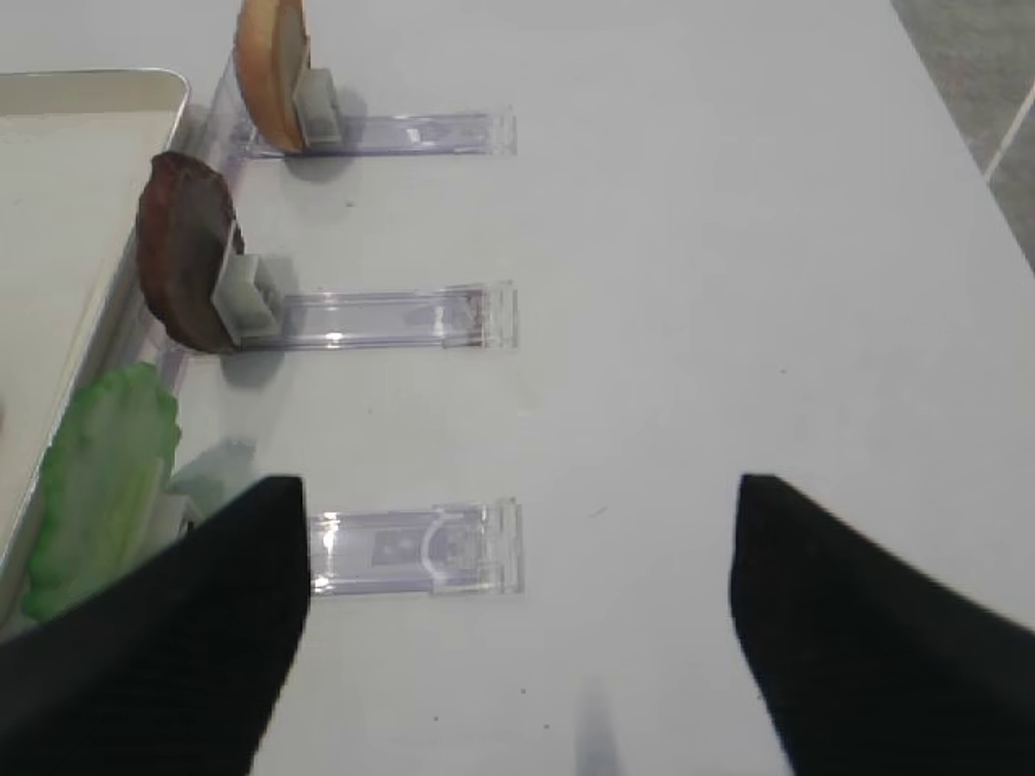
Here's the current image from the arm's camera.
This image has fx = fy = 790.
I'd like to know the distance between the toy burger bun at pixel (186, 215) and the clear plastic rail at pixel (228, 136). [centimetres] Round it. 18
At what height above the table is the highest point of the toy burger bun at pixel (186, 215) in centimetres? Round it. 9
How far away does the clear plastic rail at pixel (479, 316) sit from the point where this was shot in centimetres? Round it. 41
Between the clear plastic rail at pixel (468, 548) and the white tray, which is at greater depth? white tray
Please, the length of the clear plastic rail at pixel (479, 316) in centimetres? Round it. 12
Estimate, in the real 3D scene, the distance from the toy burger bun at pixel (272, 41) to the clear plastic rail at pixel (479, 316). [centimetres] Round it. 18
